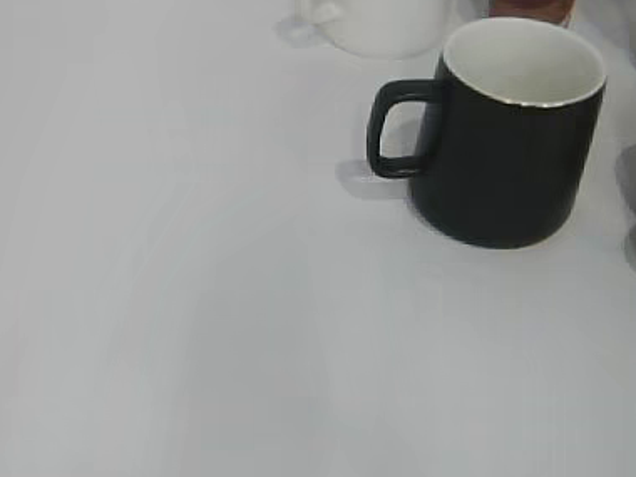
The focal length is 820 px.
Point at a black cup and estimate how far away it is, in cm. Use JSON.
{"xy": [509, 128], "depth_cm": 37.2}
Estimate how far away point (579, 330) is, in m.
0.396
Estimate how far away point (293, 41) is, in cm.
57.1
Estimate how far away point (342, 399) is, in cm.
36.1
